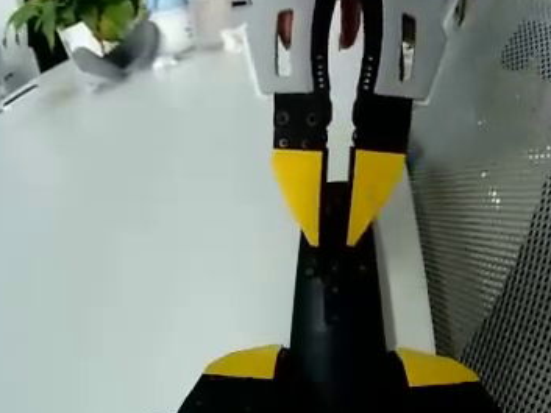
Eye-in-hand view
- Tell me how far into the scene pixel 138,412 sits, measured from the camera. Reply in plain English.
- Pixel 138,412 appears at a camera distance of 11.6 centimeters.
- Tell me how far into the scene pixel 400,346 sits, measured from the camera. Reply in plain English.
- Pixel 400,346 appears at a camera distance of 12.5 centimeters.
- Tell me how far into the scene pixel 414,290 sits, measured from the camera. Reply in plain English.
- Pixel 414,290 appears at a camera distance of 14.5 centimeters.
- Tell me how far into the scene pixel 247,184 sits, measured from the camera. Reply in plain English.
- Pixel 247,184 appears at a camera distance of 22.9 centimeters.
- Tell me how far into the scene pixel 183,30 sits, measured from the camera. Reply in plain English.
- Pixel 183,30 appears at a camera distance of 56.0 centimeters.
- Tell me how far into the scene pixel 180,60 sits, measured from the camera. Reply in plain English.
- Pixel 180,60 appears at a camera distance of 54.7 centimeters.
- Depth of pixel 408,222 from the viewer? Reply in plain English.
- The distance from the camera to pixel 408,222 is 18.0 centimeters.
